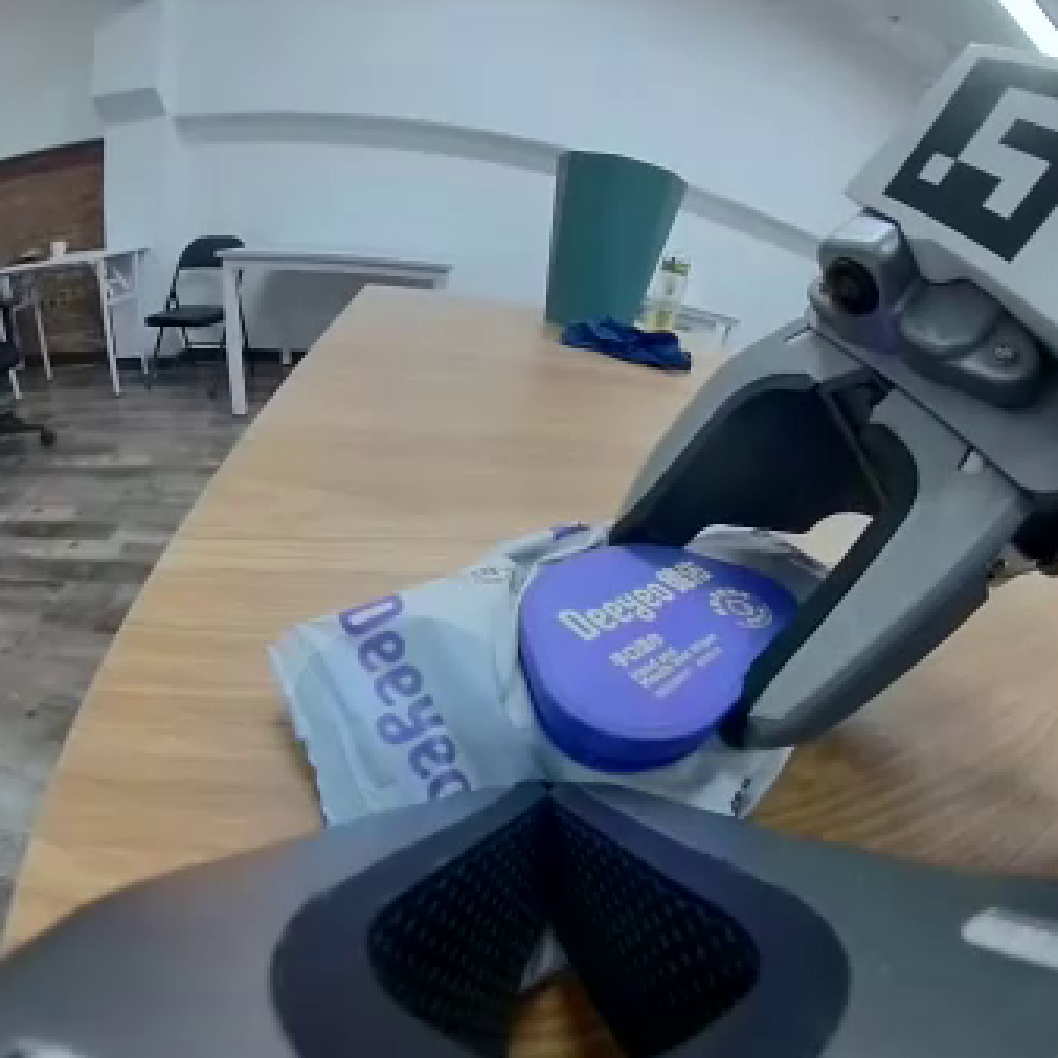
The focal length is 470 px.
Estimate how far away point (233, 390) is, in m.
1.958
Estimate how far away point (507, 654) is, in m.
0.122
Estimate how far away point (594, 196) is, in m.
0.635
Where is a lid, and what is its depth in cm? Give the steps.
Pixel: (642, 645)
Endpoints: (534, 582), (731, 705)
Apparent size = √((731 − 534)² + (705 − 582)²) = 232 px
Actual size ≈ 6.5 cm
Depth = focal length × actual size / apparent size = 470 × 6.5 / 232 = 13.2 cm
